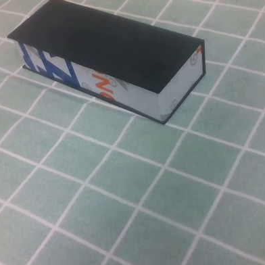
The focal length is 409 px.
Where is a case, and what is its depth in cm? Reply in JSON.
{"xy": [105, 44], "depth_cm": 36.2}
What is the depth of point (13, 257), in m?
0.297
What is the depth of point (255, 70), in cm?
36.8
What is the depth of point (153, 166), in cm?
32.2
